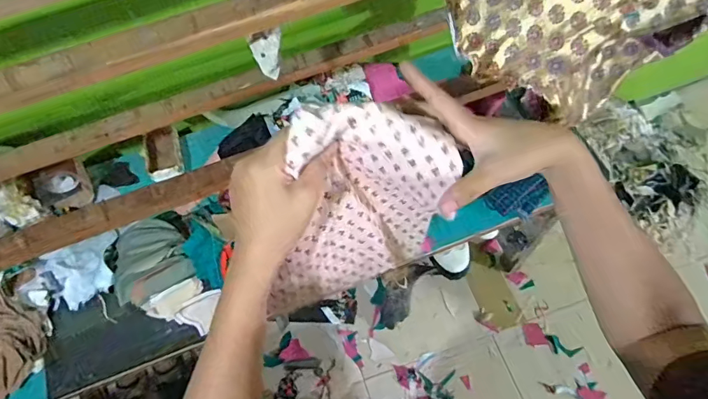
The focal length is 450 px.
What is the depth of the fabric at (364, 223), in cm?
40.0
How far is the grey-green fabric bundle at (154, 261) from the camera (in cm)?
82.8
